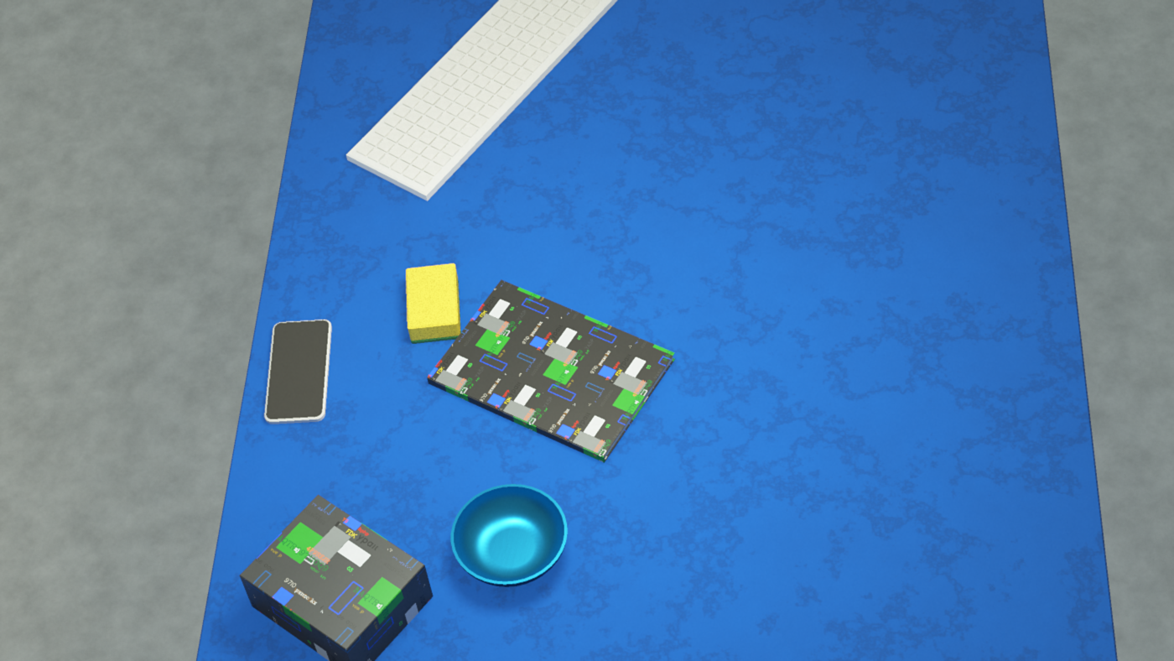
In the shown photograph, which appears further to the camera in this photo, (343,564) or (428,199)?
(428,199)

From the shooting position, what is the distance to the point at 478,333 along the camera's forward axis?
254.6cm

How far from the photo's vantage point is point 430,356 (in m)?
2.55

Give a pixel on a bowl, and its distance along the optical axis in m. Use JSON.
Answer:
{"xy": [509, 535], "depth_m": 2.382}

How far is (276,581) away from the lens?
2.30 m

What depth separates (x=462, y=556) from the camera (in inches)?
92.64

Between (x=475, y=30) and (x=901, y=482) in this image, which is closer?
(x=901, y=482)

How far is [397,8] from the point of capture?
2907mm

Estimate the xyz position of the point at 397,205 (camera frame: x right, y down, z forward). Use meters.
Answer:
(-0.236, -0.155, 2.694)

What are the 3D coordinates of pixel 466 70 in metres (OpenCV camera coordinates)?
(-0.156, -0.338, 2.804)

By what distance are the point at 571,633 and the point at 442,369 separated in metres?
0.38

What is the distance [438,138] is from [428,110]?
5.4cm

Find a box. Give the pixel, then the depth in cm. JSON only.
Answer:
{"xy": [337, 584], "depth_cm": 228.8}

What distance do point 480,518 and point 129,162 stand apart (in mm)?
1879

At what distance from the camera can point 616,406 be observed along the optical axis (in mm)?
2466

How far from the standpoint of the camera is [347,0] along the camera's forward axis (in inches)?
115.15

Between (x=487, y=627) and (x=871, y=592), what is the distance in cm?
41.2

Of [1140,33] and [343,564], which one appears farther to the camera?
[1140,33]

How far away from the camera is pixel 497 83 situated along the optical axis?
278.8cm
